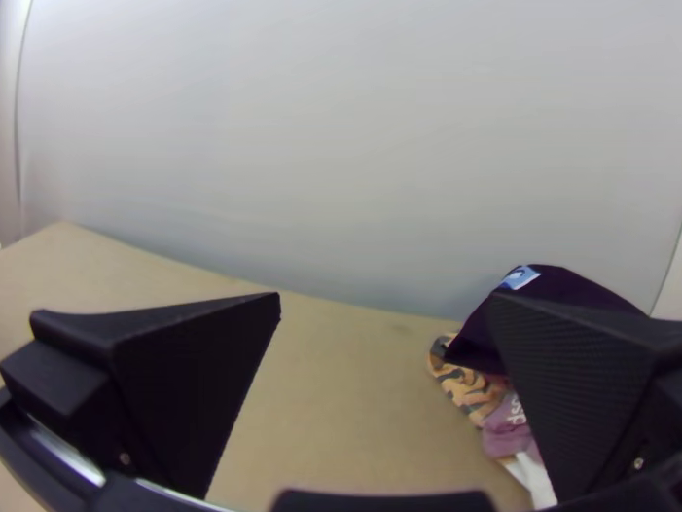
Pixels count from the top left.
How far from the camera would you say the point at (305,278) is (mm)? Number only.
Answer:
600
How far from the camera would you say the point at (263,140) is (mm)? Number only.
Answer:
519
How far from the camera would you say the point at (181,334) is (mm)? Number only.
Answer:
64
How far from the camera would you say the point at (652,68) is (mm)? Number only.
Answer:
325
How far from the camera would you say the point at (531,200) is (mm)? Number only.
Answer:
479
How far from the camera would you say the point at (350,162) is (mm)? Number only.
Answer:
509
